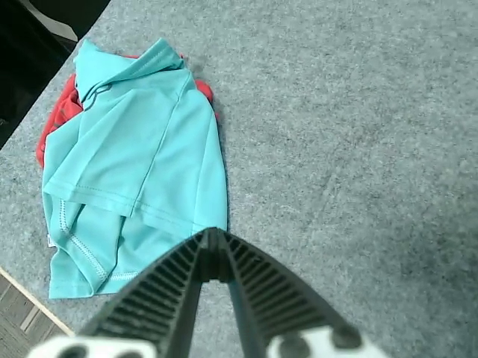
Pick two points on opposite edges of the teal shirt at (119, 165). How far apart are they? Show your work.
Actual span ≈ 17.2 cm
Opposite edges: (43, 172), (222, 156)
Span in the image = √((222 − 43)² + (172 − 156)²) = 180 px
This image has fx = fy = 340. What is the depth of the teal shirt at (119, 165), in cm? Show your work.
Distance from the camera = focal length × actual span / span in the image = 340 × 17.2 / 180 = 32.5 cm
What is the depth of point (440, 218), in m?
0.274
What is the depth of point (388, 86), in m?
0.321
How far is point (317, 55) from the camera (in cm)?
35.4
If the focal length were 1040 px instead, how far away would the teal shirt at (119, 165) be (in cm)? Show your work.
Distance from the camera = focal length × actual span / span in the image = 1040 × 17.2 / 180 = 99.4 cm
